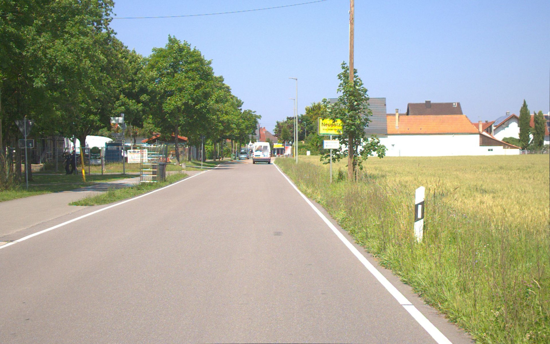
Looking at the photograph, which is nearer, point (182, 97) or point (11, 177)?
point (11, 177)

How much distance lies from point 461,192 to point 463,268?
11943mm

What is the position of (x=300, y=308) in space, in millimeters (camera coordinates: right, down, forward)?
(266, 1385, 9772)

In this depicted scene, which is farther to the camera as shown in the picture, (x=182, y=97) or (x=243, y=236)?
(x=182, y=97)

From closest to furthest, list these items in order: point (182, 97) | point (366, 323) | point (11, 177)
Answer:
1. point (366, 323)
2. point (11, 177)
3. point (182, 97)

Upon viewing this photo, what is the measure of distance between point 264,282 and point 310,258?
2.69m

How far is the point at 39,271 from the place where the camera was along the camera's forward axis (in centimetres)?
1271

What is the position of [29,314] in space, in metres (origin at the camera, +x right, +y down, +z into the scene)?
(-2.29, 1.37, 9.24)

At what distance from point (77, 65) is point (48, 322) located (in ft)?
88.8

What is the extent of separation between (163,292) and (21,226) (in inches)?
397

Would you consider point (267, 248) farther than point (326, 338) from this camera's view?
Yes

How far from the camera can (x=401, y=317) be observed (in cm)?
937

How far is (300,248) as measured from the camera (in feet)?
52.1

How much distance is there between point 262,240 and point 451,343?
950 cm

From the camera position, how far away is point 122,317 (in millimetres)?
9092

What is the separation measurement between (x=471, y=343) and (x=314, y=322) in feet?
5.22

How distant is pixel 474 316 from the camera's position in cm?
867

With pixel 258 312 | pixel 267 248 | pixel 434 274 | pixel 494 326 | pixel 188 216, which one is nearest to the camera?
pixel 494 326

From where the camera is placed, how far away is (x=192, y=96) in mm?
78416

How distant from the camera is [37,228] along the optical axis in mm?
19865

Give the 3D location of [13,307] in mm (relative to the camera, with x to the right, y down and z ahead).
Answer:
(-2578, 1372, 9736)

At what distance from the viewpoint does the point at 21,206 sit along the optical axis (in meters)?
27.3

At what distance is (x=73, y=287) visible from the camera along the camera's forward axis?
11.2 meters
